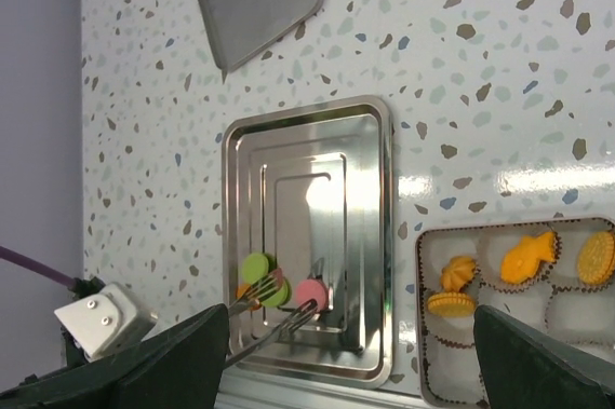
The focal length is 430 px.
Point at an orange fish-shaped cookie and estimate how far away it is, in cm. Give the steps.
Location: (522, 260)
Opposite edges: (500, 277), (554, 237)
Span in pixels = sqrt((554 - 500)**2 + (277 - 237)**2) = 67 px
True span ~ 6.2 cm
Depth = focal length * true span / span in pixels = 430 * 6.2 / 67 = 39.8 cm
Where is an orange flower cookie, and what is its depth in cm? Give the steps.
Location: (457, 274)
Opposite edges: (442, 274), (473, 274)
Span in pixels = 473 - 442 = 31 px
True span ~ 3.2 cm
Depth = focal length * true span / span in pixels = 430 * 3.2 / 31 = 44.4 cm
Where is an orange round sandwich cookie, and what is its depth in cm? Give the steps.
Location: (599, 255)
Opposite edges: (598, 232), (598, 284)
Span in pixels = 284 - 232 = 52 px
True span ~ 4.6 cm
Depth = focal length * true span / span in pixels = 430 * 4.6 / 52 = 38.0 cm
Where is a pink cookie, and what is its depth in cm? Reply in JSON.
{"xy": [310, 289], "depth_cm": 54.3}
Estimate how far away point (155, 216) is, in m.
0.685
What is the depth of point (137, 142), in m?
0.699
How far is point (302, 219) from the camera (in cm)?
55.2
